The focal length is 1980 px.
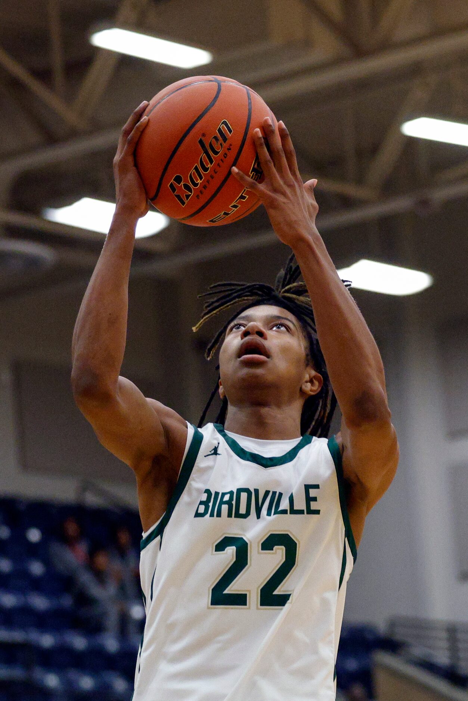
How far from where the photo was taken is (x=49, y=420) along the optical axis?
26690 mm

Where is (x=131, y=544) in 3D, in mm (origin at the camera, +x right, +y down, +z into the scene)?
(-1320, 2497, 25565)

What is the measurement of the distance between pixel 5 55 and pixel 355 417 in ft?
43.3

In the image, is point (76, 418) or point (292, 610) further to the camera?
point (76, 418)

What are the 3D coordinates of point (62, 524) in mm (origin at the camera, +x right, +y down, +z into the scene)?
(-2019, 2057, 23401)

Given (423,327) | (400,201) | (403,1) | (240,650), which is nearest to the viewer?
(240,650)

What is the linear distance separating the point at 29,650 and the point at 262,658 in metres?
11.8

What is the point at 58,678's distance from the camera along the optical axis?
57.9ft

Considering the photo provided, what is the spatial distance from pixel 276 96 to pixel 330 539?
12.6 metres

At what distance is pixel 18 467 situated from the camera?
84.7 feet

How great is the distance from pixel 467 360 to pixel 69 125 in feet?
27.5

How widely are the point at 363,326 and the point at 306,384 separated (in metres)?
0.93

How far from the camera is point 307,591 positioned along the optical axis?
4.84 meters

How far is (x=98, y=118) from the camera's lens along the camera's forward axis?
20469 millimetres

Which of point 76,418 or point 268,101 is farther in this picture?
point 76,418

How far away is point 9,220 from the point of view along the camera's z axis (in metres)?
19.9

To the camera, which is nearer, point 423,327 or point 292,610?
point 292,610

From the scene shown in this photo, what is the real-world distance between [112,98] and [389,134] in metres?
2.85

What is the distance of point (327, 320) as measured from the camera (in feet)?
15.6

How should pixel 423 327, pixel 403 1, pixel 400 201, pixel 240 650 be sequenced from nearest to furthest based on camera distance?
1. pixel 240 650
2. pixel 403 1
3. pixel 400 201
4. pixel 423 327

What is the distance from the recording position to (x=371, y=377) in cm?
475

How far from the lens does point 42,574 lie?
2162 centimetres

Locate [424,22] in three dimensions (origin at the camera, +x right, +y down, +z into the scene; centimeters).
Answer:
(176, -304, 1836)
